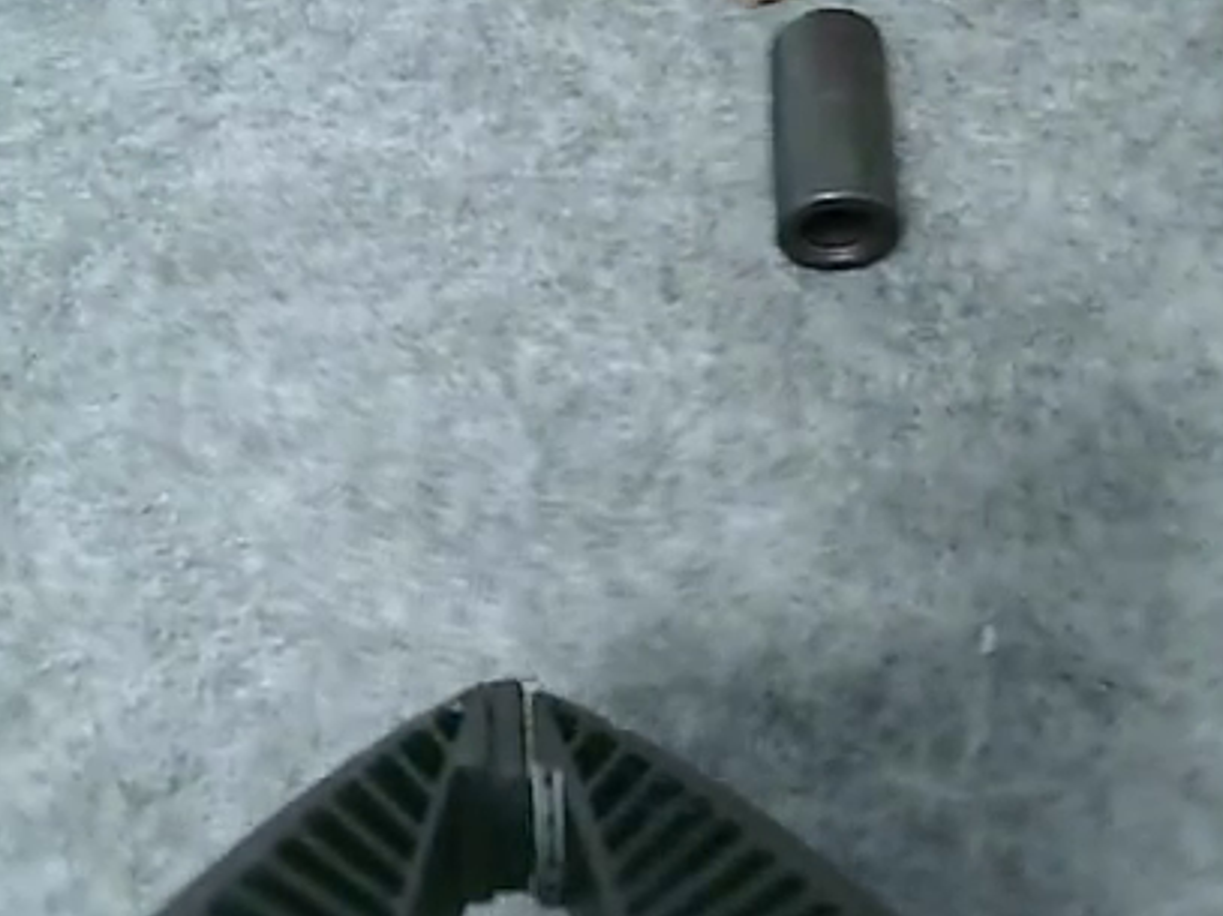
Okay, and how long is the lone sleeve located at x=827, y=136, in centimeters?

Roughly 3.8 centimeters.

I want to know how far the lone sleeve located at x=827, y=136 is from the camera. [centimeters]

Looks like 19.1 centimeters.

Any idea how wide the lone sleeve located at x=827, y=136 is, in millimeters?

My estimate is 17 millimeters.

